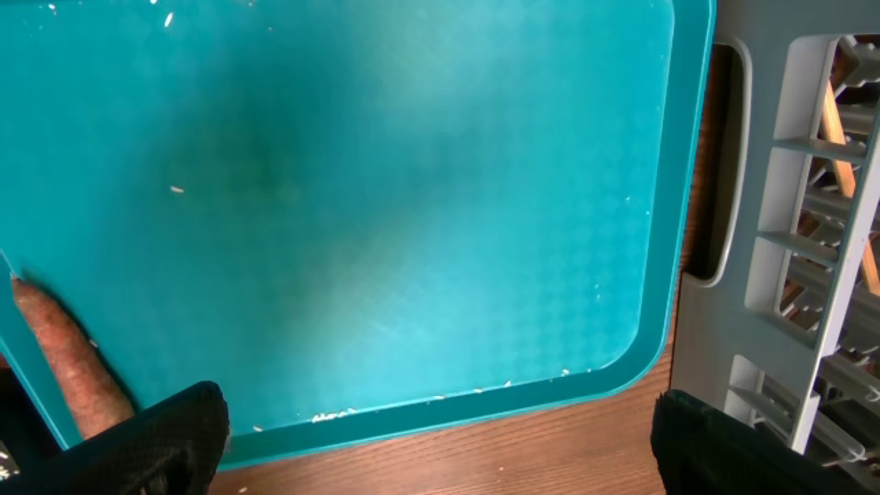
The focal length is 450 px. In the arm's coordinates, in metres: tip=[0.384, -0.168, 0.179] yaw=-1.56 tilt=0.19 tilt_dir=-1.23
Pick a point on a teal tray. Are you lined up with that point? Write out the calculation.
Teal tray: at (344, 194)
Where the gripper would land: (385, 188)
Gap right in the picture ≈ -0.023 m
Gap up in the picture ≈ -0.003 m
Picture right, in the arm's axes = (cos(yaw), sin(yaw)) = (cos(-1.56), sin(-1.56)) = (0.011, -1.000)
Picture up, in the arm's axes = (-sin(yaw), cos(yaw)) = (1.000, 0.011)
Move = gap right * picture right + gap up * picture up = -0.023 * (0.011, -1.000) + (-0.003) * (1.000, 0.011) = (-0.003, 0.023) m
New position = tip + move = (0.384, -0.168) + (-0.003, 0.023) = (0.381, -0.145) m
Distance to move = sqrt((-0.003)^2 + 0.023^2) = 0.023 m
Lined up (within 0.02 m)? 0.023 >= 0.02, so no
